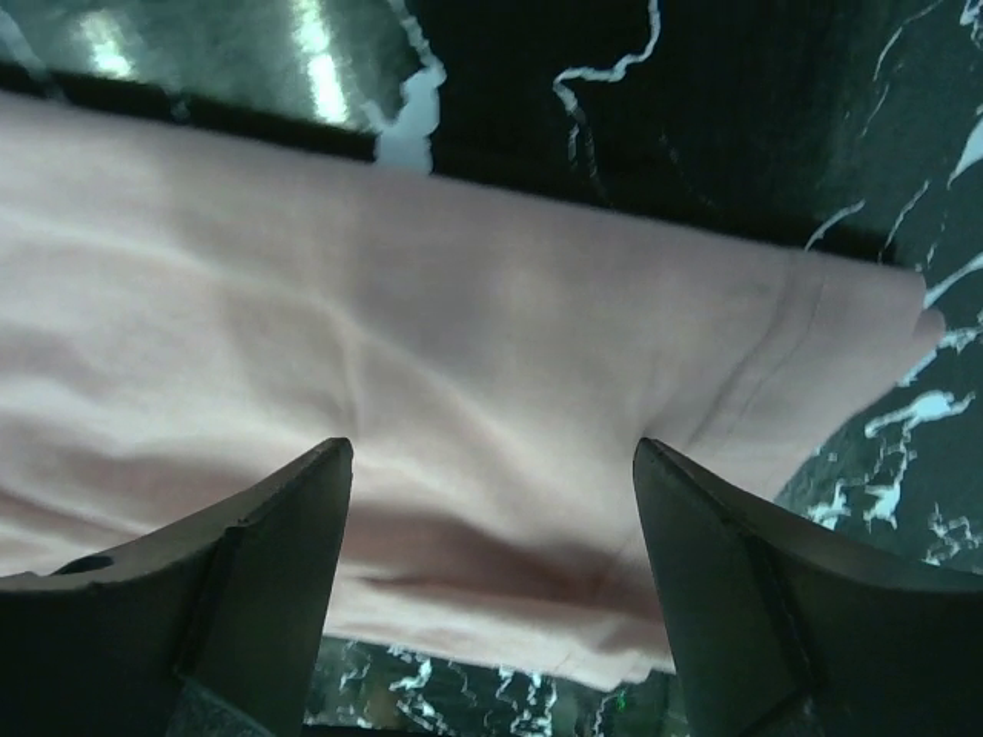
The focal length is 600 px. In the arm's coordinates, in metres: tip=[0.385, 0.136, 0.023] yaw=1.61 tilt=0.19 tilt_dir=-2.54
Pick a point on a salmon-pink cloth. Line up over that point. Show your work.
Salmon-pink cloth: at (223, 303)
Going straight down, the gripper lands at: (492, 438)
Gap right in the picture: about -0.061 m
Gap up in the picture: about 0.036 m
Picture right, in the arm's axes = (cos(yaw), sin(yaw)) = (cos(1.61), sin(1.61)) = (-0.039, 0.999)
Picture up, in the arm's axes = (-sin(yaw), cos(yaw)) = (-0.999, -0.039)
Move = gap right * picture right + gap up * picture up = -0.061 * (-0.039, 0.999) + 0.036 * (-0.999, -0.039) = (-0.034, -0.062) m
Goal = tip + move = (0.385, 0.136) + (-0.034, -0.062) = (0.351, 0.074) m
Length of the move = sqrt((-0.034)^2 + (-0.062)^2) = 0.071 m
Lined up before the move (within 0.02 m)? 0.071 >= 0.02, so no
